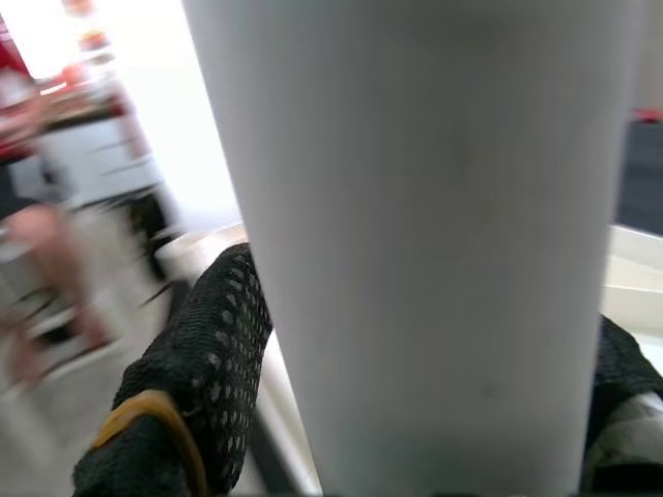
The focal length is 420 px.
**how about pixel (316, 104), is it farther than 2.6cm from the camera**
yes

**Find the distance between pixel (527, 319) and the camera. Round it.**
5cm

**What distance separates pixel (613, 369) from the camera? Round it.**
6cm

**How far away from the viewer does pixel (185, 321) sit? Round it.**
6cm

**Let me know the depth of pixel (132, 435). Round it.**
6cm

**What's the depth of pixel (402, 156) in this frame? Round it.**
5cm

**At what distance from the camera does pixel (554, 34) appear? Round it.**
4cm

